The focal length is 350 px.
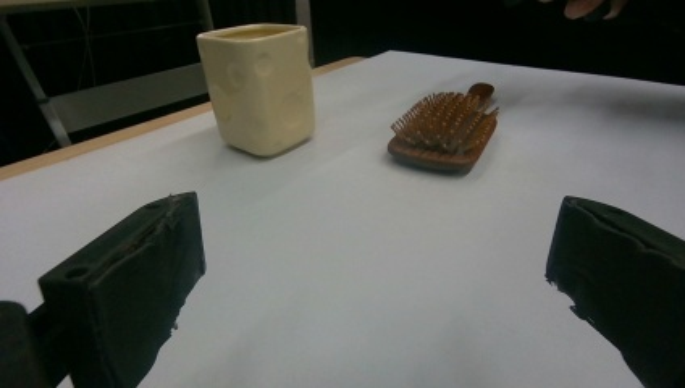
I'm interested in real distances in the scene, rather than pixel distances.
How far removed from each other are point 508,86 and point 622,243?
50.5 centimetres

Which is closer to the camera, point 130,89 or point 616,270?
point 616,270

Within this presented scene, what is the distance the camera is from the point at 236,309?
19.5 centimetres

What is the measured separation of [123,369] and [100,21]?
1.965 m

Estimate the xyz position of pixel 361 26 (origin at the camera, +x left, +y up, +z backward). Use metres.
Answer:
(-0.078, 0.710, -1.479)

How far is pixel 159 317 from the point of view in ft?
0.231

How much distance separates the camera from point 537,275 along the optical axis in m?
0.207

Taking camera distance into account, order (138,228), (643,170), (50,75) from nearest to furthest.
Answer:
(138,228) → (643,170) → (50,75)

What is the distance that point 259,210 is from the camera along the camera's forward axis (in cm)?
27.3

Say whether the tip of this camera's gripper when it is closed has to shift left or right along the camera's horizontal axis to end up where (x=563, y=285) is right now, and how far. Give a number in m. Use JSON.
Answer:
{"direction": "right", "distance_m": 0.043}

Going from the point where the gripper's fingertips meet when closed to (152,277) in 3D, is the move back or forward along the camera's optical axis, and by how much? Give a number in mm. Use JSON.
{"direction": "back", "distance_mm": 43}

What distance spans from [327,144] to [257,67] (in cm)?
10.8

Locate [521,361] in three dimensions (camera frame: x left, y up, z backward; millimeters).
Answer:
(-84, -78, -164)

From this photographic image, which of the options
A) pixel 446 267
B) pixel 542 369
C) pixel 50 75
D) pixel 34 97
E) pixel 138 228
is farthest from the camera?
pixel 50 75

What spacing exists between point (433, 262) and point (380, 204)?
7.0 centimetres

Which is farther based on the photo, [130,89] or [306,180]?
[130,89]

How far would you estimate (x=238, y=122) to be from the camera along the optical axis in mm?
331

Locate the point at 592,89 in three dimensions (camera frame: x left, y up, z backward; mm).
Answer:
(-342, 144, -477)

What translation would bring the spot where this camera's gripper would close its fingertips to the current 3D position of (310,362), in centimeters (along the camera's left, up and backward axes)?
(2.5, -7.8, -5.5)

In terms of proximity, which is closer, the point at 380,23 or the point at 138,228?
the point at 138,228

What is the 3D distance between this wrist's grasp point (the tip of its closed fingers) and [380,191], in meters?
0.180

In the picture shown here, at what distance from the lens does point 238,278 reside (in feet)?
0.703

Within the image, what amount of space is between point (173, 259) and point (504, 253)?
0.206m

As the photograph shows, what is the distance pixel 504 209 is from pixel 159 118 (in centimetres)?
47.1

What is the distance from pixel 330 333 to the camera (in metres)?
0.180

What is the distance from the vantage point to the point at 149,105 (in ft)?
5.347

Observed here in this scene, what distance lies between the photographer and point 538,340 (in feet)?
0.565
